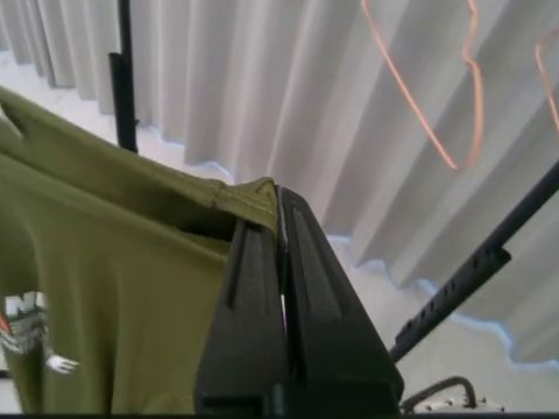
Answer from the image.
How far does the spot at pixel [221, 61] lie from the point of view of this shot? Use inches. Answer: 54.0 in or so.
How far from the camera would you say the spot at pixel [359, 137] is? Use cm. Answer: Estimated at 121.3 cm.
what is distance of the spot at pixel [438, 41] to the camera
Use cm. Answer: Around 98.5 cm.
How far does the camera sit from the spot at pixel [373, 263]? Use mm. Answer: Maybe 1447 mm.
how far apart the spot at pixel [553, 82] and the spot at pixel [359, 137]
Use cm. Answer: ~48.8 cm
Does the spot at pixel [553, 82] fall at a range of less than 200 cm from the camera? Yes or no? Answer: Yes
